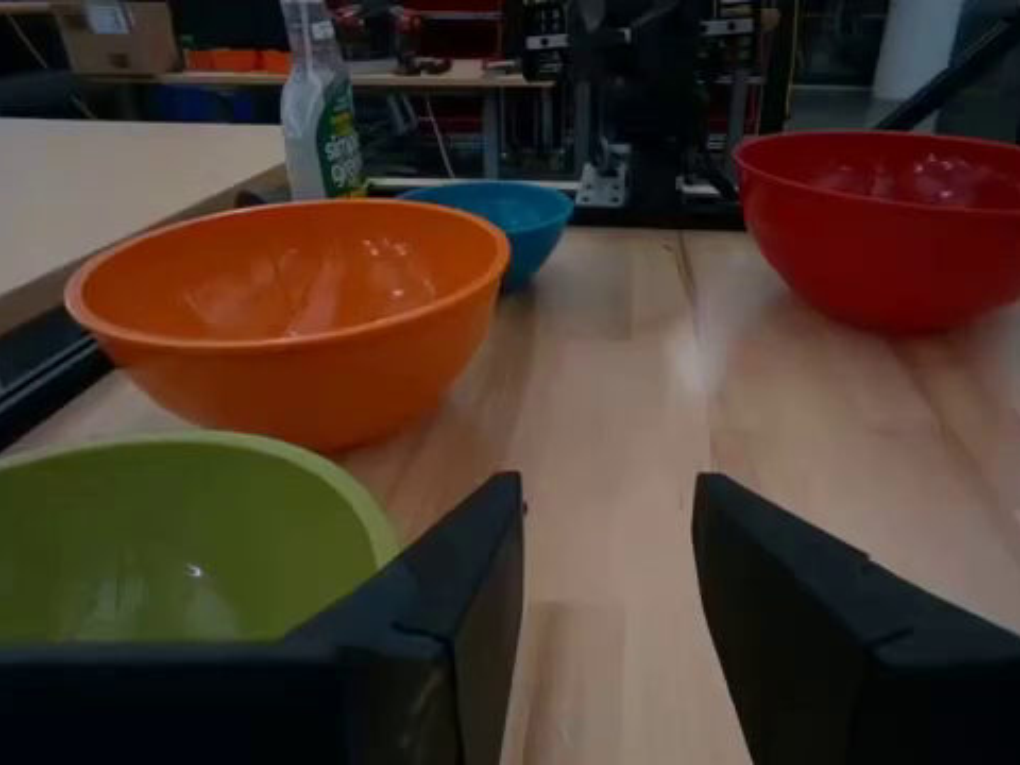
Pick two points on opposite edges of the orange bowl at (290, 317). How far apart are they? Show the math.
True size: about 18.2 cm
Opposite edges: (81, 325), (487, 325)
Size in the image = 487 - 81 = 406 px
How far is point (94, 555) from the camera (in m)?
0.24
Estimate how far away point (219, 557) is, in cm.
25.0
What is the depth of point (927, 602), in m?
0.07
